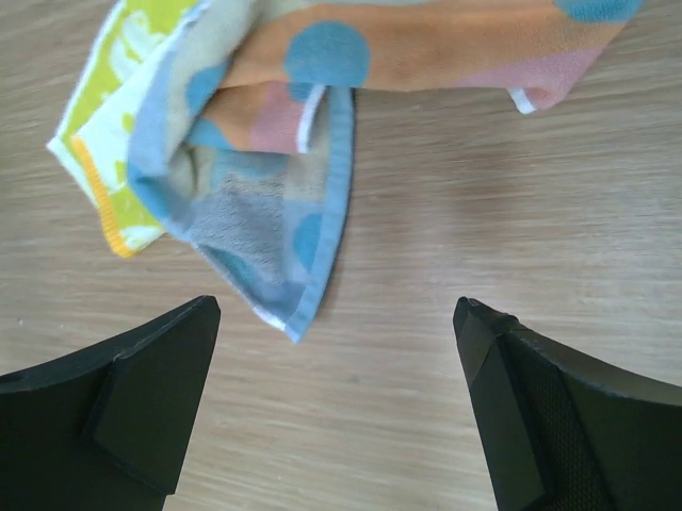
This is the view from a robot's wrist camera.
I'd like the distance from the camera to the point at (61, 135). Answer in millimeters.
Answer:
345 millimeters
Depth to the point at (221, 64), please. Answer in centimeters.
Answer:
25.5 centimeters
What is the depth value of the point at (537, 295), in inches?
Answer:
9.2 inches
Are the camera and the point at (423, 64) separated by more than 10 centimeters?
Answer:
yes
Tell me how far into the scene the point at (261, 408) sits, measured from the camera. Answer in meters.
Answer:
0.331 meters
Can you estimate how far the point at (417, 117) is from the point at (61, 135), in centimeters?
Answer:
29.9 centimeters
